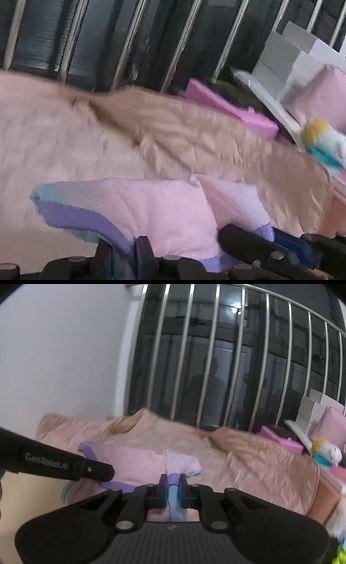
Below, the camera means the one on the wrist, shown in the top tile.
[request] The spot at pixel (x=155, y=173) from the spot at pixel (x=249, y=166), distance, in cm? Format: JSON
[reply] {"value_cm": 18.2}
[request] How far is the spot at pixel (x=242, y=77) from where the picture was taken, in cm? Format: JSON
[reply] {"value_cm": 83.4}
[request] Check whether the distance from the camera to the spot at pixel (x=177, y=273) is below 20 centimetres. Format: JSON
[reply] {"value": true}
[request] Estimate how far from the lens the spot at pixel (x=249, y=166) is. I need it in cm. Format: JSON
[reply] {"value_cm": 60.8}
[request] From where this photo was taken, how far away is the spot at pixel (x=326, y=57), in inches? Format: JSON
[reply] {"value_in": 29.4}
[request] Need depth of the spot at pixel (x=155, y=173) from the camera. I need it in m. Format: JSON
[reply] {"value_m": 0.565}
